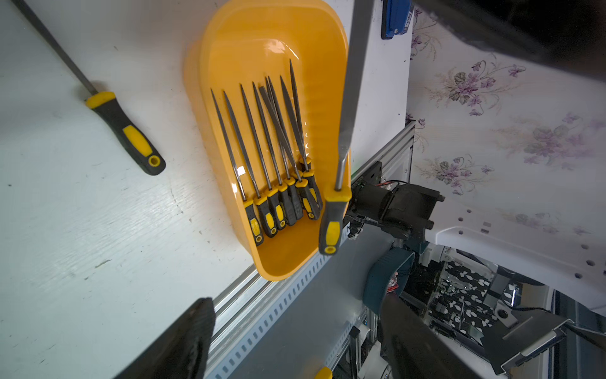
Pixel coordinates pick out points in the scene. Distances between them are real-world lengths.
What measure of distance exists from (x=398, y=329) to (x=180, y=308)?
239 millimetres

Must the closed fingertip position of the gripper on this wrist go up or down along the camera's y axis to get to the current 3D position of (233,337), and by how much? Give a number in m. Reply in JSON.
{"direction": "down", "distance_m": 0.148}

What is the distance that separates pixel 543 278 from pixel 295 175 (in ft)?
1.076

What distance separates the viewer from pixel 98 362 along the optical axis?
0.189 meters

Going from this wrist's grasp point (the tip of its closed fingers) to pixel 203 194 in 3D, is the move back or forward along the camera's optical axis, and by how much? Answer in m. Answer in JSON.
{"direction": "forward", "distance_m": 0.122}

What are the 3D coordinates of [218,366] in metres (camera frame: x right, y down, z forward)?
(-0.112, 0.233, 0.293)

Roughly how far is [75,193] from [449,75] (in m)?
0.683

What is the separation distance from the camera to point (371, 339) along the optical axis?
82.0 centimetres

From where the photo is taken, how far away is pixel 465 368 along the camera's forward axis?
57mm

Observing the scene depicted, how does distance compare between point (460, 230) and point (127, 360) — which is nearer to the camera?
point (127, 360)

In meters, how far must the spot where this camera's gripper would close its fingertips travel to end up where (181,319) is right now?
0.047

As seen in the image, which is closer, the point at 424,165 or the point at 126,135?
the point at 126,135

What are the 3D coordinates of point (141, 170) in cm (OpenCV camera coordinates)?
(-13.0, -1.2, 17.4)

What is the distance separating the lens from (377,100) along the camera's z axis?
424mm

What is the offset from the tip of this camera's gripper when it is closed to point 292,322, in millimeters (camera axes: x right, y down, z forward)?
(-14, 194, 311)

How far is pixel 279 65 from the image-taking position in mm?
239

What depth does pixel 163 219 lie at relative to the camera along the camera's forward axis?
0.197 meters

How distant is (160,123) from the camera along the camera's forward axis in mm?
175

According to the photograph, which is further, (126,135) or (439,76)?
(439,76)

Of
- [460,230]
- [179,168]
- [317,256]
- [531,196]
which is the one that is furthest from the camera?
[531,196]

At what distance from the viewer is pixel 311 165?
301mm

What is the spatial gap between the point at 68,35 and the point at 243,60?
12.1 centimetres

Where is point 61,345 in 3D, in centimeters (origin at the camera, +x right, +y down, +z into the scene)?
(-18.8, 11.7, 16.7)

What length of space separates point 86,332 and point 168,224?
10.0cm

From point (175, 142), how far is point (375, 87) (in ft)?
1.202

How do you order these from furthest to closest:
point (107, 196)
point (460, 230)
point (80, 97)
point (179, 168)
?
1. point (460, 230)
2. point (179, 168)
3. point (107, 196)
4. point (80, 97)

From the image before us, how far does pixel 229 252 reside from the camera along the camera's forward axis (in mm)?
261
